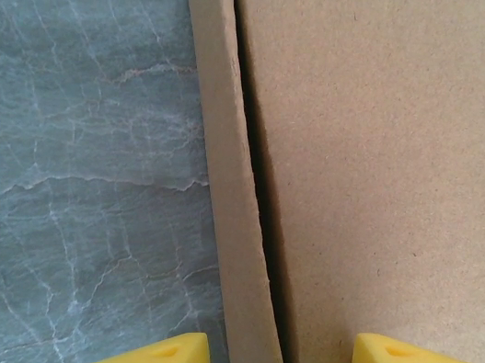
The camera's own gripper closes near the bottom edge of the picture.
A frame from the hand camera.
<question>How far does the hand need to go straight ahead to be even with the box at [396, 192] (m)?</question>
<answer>Around 0.022 metres to go.</answer>
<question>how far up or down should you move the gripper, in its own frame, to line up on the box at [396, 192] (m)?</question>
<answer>You'd move 0.035 metres up.</answer>
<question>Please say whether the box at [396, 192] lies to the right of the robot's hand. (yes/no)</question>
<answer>yes</answer>
